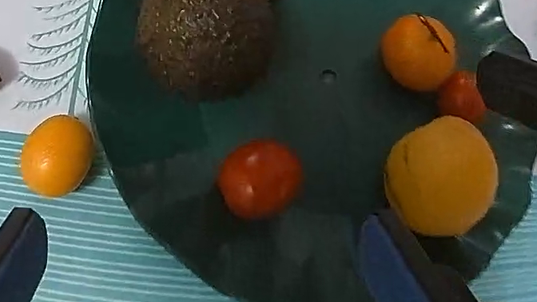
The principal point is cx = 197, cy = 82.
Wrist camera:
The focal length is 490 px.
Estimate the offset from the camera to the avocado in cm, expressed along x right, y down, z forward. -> (0.3, -2.3, 19.3)
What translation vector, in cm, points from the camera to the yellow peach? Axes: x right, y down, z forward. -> (10.0, 3.6, 18.3)
